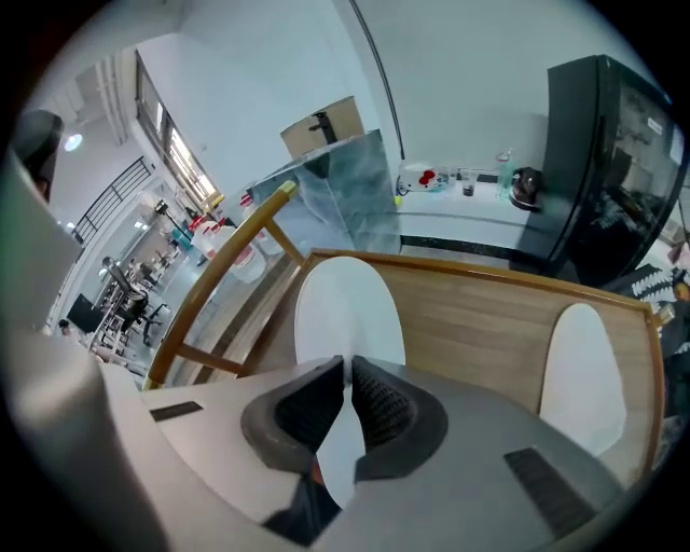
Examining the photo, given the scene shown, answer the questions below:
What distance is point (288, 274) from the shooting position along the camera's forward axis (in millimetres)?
1381

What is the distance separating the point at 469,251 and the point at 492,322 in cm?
107.6

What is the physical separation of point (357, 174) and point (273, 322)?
0.596 meters

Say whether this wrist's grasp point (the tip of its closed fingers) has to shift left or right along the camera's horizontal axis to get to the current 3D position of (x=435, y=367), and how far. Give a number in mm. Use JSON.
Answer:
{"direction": "right", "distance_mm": 101}

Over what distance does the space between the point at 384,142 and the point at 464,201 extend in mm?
544

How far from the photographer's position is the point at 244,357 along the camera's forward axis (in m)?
0.235

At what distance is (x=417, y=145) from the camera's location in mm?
787

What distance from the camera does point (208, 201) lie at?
199.8 centimetres

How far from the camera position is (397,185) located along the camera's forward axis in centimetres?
91.4

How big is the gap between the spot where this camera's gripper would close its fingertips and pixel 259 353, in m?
0.212

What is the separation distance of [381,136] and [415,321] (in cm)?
89.8

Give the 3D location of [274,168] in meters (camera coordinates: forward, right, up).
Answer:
(1.181, -0.644, 0.947)

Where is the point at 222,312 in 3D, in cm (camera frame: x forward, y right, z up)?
(117.1, -107.9, -29.5)

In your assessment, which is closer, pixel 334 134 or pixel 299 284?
pixel 299 284

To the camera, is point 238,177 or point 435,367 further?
point 238,177

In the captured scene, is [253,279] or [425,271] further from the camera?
[253,279]

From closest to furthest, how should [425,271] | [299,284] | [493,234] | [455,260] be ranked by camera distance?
[425,271] < [299,284] < [493,234] < [455,260]

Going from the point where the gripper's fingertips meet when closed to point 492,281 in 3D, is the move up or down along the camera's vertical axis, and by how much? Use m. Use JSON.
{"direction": "up", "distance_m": 0.048}

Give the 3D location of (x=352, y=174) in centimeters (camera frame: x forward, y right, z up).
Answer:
(54.2, 1.3, 38.5)

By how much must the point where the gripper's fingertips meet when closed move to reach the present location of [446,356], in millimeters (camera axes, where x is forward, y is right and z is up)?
(46, 115, -34)

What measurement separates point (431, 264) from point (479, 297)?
0.075 m

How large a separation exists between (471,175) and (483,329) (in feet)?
3.213

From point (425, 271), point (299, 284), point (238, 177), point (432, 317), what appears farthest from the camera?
point (238, 177)

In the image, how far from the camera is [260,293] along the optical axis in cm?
124.5

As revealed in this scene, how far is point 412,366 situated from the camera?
6.38 inches

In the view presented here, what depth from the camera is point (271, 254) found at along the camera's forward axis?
1428 mm

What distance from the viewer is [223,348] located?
1.020 meters
